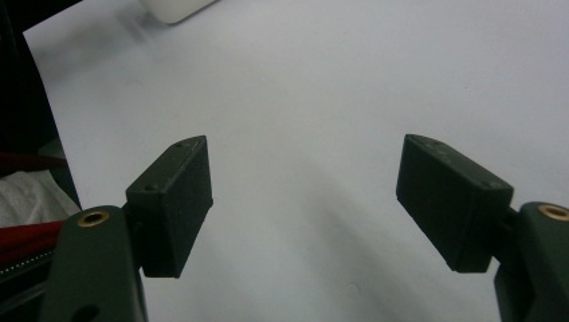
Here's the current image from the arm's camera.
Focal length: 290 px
Camera-to-point at (x=137, y=54) range?
A. 95 millimeters
B. 580 millimeters
C. 174 millimeters
D. 318 millimeters
D
Tell me how far into the scene the point at (x=205, y=279) sits, measured from the camera.
A. 95 millimeters
B. 401 millimeters
C. 153 millimeters
D. 248 millimeters
C
Straight-line distance, the point at (x=137, y=54) to the point at (x=263, y=267)?
A. 686 millimeters
B. 441 millimeters
C. 182 millimeters
D. 284 millimeters
D
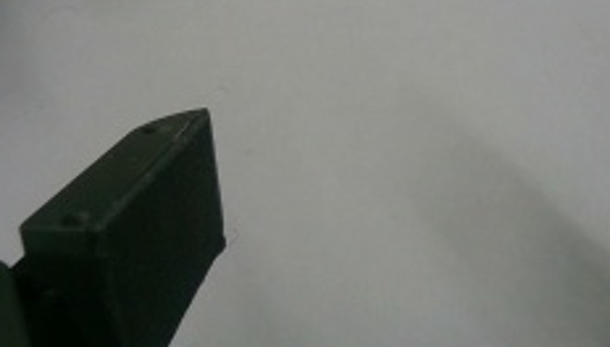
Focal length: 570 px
Camera-to-point at (x=471, y=124) range?
A. 334 millimeters
B. 159 millimeters
B
Tell me how far into the scene the point at (x=311, y=322) sits, measured from the camera.
A. 93 millimeters
B. 258 millimeters
C. 431 millimeters
D. 154 millimeters
D
Straight-line distance, the point at (x=290, y=132) to the point at (x=132, y=140)?
A. 202 millimeters
B. 97 millimeters
B
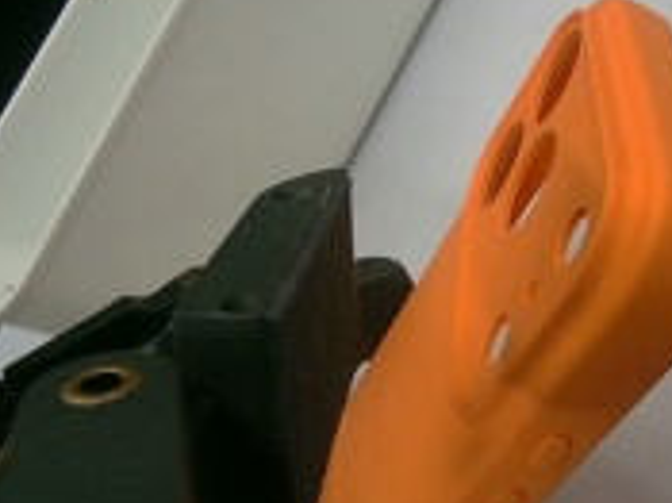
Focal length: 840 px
Camera-to-point at (x=167, y=105) range?
A. 298 millimeters
B. 489 millimeters
A
Tell me how far into the scene the point at (x=55, y=412) sits, measured from the camera.
A. 74 millimeters
B. 134 millimeters
C. 245 millimeters
D. 40 millimeters
A
Straight-line distance, the point at (x=458, y=228) to the point at (x=55, y=412)?
A. 298 millimeters
B. 180 millimeters
C. 109 millimeters
C
